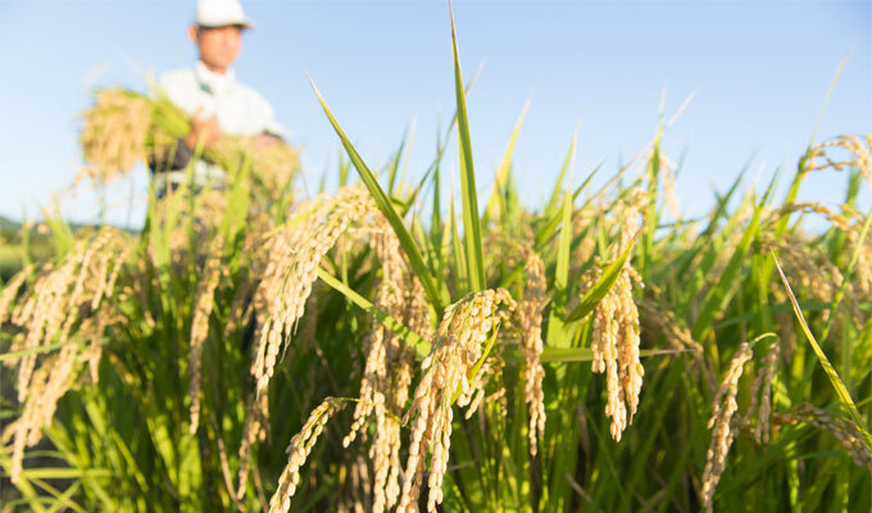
the white shirt - width	44 centimetres
straight-line distance the white shirt at column 219, row 104 to the harvested rice bundle at column 159, row 135	26 centimetres
the white shirt depth estimate	270 centimetres
the harvested rice bundle at column 159, row 135 distance from viewpoint	253 centimetres
